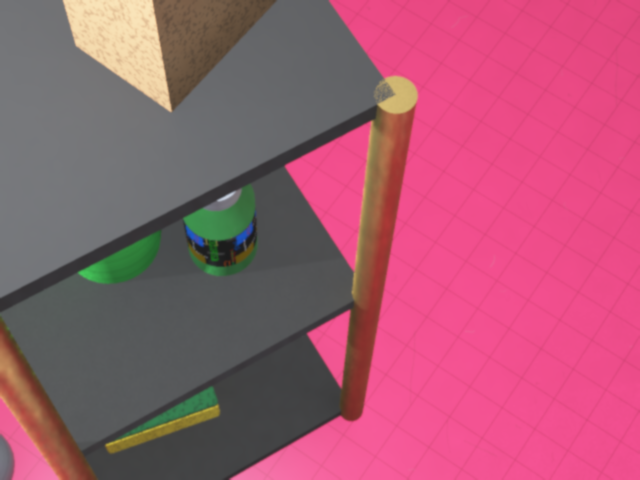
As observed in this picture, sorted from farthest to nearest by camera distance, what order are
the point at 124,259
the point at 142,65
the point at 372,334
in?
the point at 372,334, the point at 124,259, the point at 142,65

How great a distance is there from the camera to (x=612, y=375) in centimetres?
105.7

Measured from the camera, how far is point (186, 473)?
1003mm

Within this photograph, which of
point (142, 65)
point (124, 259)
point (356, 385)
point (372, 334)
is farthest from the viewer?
point (356, 385)

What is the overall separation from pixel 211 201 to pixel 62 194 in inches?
2.59

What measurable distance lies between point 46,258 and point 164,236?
274mm

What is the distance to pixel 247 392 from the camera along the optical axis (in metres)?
1.03

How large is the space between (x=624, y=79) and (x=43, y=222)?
2.475 feet

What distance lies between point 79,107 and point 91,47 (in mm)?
28

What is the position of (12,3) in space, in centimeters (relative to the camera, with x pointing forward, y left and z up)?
(59.9, 14.5, 11.2)

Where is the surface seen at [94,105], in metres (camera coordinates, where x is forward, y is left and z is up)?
(0.577, 0.102, 0.061)

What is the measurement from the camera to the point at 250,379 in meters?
1.03

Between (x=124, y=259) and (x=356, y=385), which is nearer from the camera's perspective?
(x=124, y=259)

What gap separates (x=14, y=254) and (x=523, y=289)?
2.042 ft

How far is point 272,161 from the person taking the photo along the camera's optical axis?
1.871 feet

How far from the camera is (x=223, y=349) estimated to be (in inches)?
31.01

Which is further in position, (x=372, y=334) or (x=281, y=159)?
(x=372, y=334)

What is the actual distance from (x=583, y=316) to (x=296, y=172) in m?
0.28

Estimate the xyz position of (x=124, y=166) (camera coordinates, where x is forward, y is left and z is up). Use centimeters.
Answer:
(56.4, 8.7, 3.3)

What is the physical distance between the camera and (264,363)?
104.1cm

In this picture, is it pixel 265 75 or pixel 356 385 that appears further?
pixel 356 385

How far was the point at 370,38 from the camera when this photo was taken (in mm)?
1188

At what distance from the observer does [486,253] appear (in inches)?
43.31
